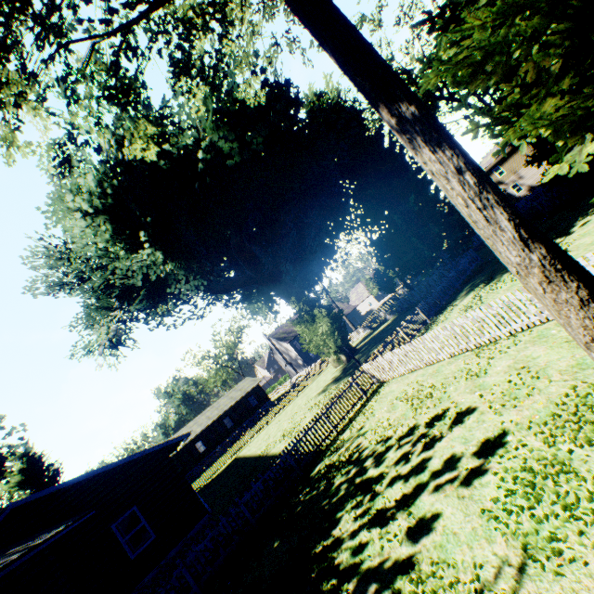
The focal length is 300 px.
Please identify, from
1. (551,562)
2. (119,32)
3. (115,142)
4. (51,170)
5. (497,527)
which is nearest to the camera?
(551,562)

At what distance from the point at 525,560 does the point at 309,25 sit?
8.77 meters

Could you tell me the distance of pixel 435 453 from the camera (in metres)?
7.34

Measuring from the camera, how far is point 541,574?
3.67 m

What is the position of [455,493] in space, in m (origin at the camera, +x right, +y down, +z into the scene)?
(3.10, 3.85, 5.82)

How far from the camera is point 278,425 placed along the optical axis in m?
28.0

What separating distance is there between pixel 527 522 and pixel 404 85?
6.87m

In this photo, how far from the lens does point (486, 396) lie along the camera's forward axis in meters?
7.82

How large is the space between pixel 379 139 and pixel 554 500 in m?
32.2

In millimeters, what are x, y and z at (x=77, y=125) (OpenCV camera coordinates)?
(-5214, -4067, 7055)

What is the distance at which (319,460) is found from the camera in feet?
41.3

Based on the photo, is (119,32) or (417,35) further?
(417,35)

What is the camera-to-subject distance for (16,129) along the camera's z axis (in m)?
6.11

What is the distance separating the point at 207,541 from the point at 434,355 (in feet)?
36.2

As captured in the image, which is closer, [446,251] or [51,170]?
[51,170]

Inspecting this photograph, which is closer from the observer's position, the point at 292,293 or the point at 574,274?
the point at 574,274

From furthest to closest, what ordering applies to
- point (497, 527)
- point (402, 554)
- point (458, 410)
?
point (458, 410)
point (402, 554)
point (497, 527)

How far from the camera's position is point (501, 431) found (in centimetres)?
636

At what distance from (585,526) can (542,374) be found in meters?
3.93

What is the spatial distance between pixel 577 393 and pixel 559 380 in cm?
73

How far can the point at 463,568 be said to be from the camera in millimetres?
4461

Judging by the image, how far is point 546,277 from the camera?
14.2ft

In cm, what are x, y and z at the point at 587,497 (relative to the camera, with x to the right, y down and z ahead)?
(394, 272, 402)
